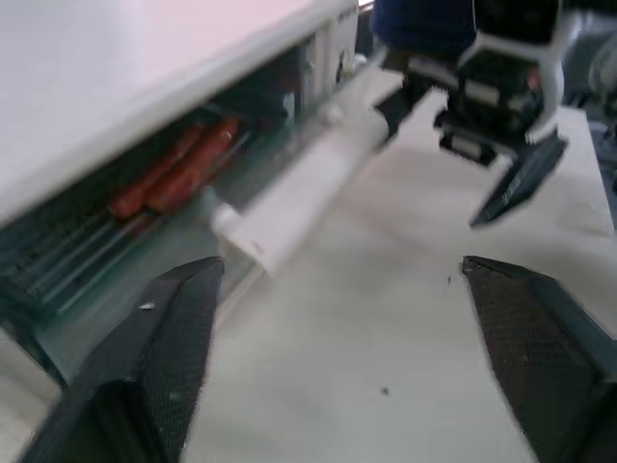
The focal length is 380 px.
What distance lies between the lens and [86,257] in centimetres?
24.6

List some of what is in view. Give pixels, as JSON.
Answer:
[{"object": "wire rack", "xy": [67, 251]}]

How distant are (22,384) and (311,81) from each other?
254mm

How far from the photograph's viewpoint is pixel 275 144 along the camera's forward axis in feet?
1.09

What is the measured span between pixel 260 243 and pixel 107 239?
14.7 cm

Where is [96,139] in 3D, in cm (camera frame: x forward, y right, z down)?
(13.7, -7.7, -3.4)

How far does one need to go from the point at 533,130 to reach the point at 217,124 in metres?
0.22

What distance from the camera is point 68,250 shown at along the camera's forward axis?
247 millimetres

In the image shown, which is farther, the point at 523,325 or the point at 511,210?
the point at 511,210

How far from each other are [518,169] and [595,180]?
344mm

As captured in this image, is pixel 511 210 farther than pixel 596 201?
No

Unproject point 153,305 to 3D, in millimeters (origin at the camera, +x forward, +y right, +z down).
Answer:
(71, -29, 14)

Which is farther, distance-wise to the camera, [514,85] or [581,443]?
[514,85]

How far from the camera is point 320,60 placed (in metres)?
0.28

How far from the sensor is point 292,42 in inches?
8.76

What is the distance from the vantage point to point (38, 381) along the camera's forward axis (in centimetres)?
17.1

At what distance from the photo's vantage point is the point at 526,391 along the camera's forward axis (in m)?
0.07

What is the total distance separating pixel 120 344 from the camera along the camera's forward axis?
0.208 feet
